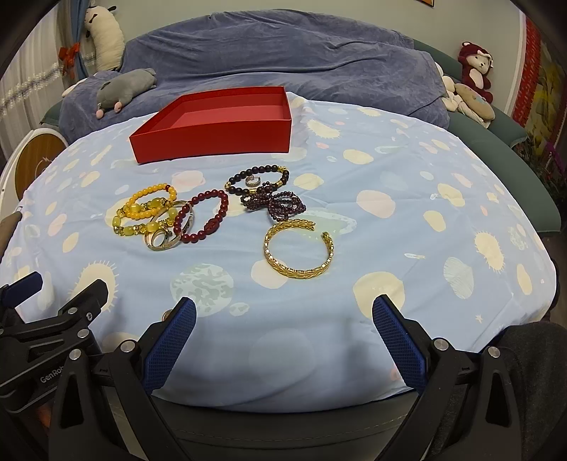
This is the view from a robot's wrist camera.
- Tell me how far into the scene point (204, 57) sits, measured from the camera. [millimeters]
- I'd estimate 918 millimeters.
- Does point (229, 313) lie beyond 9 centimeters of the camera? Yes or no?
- Yes.
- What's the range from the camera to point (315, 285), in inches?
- Approximately 6 inches.
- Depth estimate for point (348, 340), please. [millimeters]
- The depth is 134 millimeters.
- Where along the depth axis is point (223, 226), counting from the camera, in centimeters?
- Looks like 20 centimeters.
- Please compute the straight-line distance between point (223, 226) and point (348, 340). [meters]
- roughly 0.14 meters
